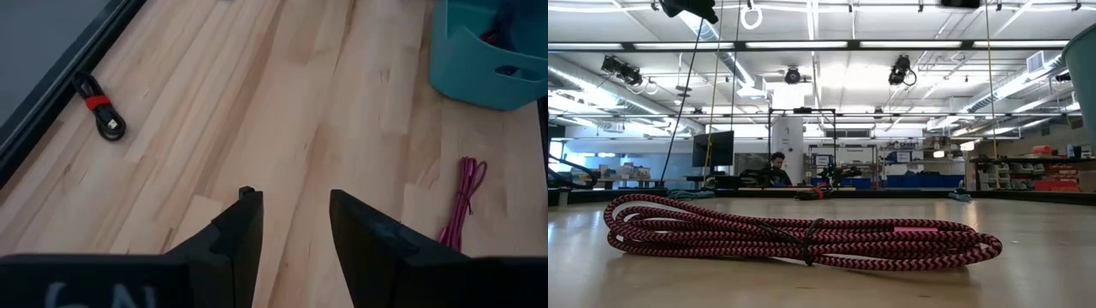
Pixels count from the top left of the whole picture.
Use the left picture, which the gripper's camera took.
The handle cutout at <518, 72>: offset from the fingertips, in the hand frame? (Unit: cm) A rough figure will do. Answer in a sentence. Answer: The end effector reaches the handle cutout at <518, 72> with its fingertips after moving 32 cm to the right, 4 cm up and 30 cm forward.
